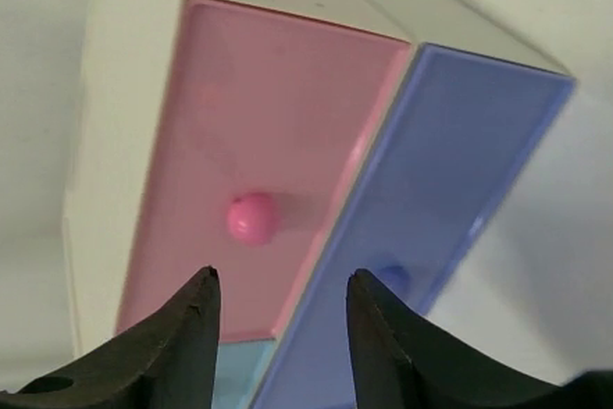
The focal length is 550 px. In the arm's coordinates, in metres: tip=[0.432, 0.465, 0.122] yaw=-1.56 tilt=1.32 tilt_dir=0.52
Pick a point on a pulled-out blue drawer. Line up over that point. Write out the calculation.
Pulled-out blue drawer: at (470, 116)
Spot straight below the gripper: (583, 278)
Offset right in the image ≈ -0.010 m
Offset up in the image ≈ 0.061 m
Image right, in the arm's axes = (cos(yaw), sin(yaw)) = (cos(-1.56), sin(-1.56)) = (0.011, -1.000)
Image up, in the arm's axes = (-sin(yaw), cos(yaw)) = (1.000, 0.011)
Move = offset right * image right + offset up * image up = -0.010 * (0.011, -1.000) + 0.061 * (1.000, 0.011) = (0.061, 0.011) m
Goal = tip + move = (0.432, 0.465) + (0.061, 0.011) = (0.493, 0.476) m
Length of the move = sqrt(0.061^2 + 0.011^2) = 0.062 m
Lined up before the move (within 0.02 m)? 0.062 >= 0.02, so no
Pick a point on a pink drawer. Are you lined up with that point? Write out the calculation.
Pink drawer: at (278, 96)
Spot straight below the gripper: (583, 278)
Offset right in the image ≈ -0.019 m
Offset up in the image ≈ 0.059 m
Image right, in the arm's axes = (cos(yaw), sin(yaw)) = (cos(-1.56), sin(-1.56)) = (0.011, -1.000)
Image up, in the arm's axes = (-sin(yaw), cos(yaw)) = (1.000, 0.011)
Move = offset right * image right + offset up * image up = -0.019 * (0.011, -1.000) + 0.059 * (1.000, 0.011) = (0.059, 0.020) m
Goal = tip + move = (0.432, 0.465) + (0.059, 0.020) = (0.491, 0.485) m
Length of the move = sqrt(0.059^2 + 0.020^2) = 0.062 m
Lined up (within 0.02 m)? 0.062 >= 0.02, so no
